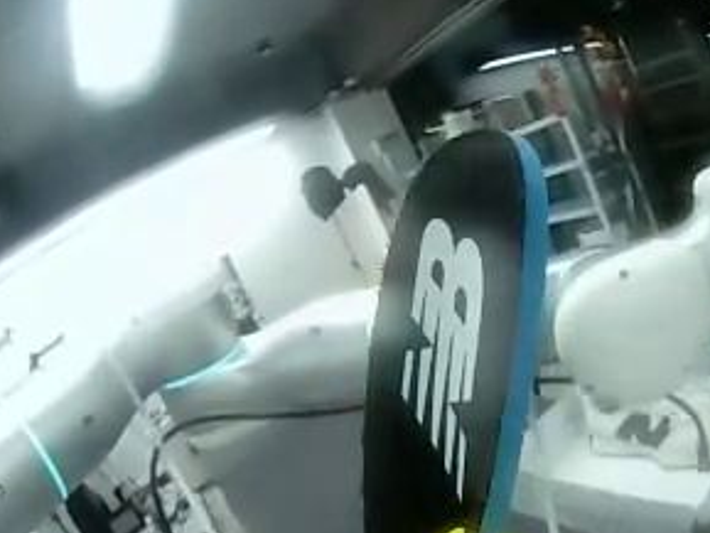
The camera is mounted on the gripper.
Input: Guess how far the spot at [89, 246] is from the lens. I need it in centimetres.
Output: Roughly 408.1 centimetres from the viewpoint.
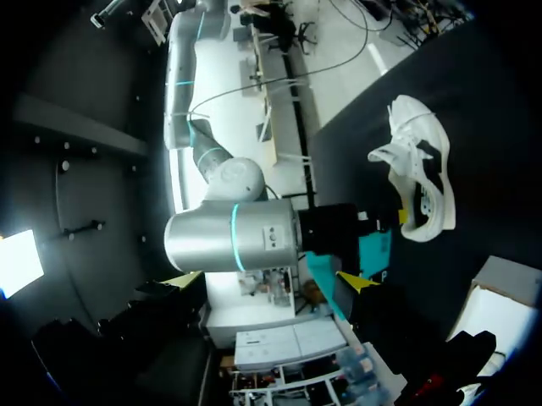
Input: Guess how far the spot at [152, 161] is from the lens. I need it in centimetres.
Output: Roughly 268.4 centimetres from the viewpoint.
